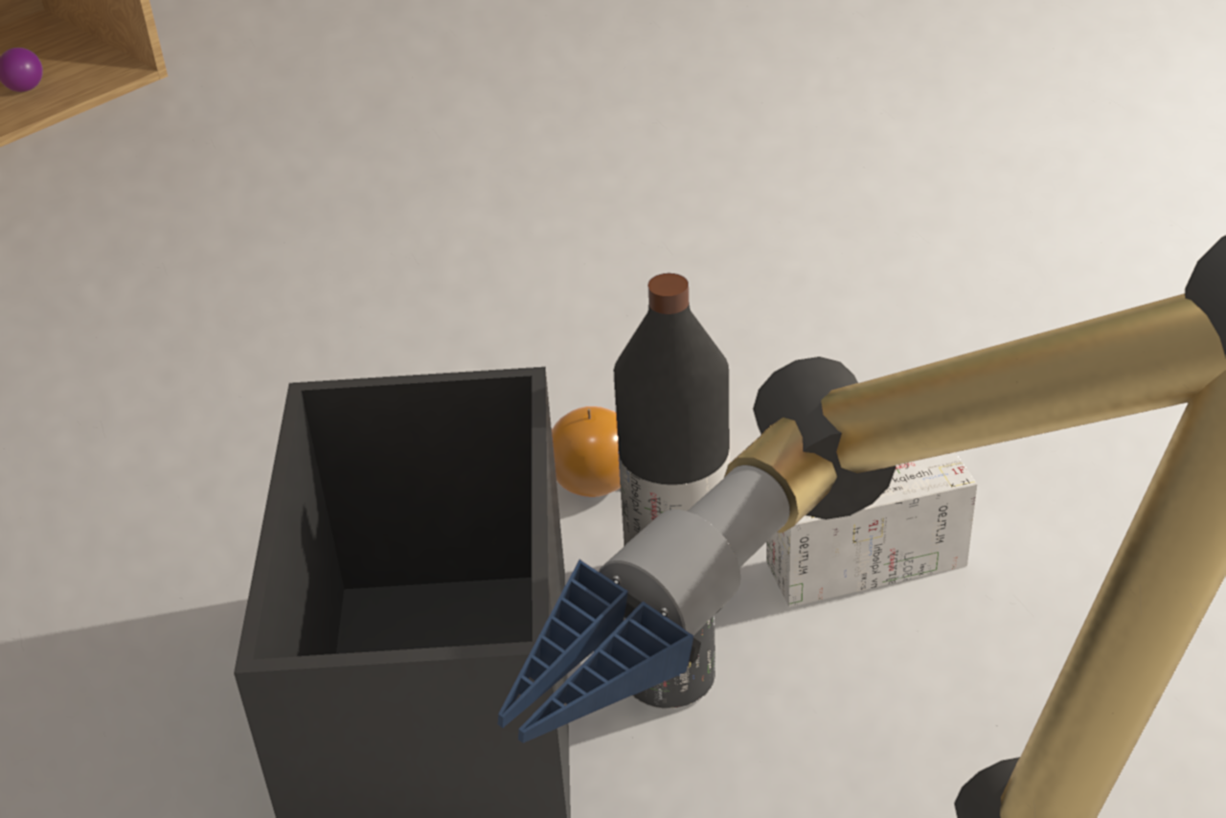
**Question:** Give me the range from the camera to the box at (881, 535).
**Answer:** 1.32 meters

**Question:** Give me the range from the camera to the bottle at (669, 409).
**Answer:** 1.19 meters

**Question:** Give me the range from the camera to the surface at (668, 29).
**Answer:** 2.20 meters

